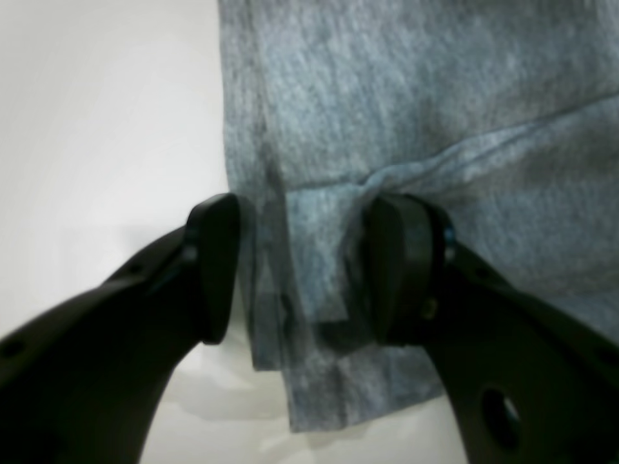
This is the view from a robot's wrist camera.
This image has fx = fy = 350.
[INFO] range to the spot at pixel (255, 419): 13.9 centimetres
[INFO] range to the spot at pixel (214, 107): 11.2 centimetres
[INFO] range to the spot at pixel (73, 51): 11.0 centimetres
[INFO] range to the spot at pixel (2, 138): 11.5 centimetres
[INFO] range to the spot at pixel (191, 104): 11.2 centimetres
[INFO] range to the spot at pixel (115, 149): 11.5 centimetres
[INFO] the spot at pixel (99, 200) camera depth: 11.9 centimetres
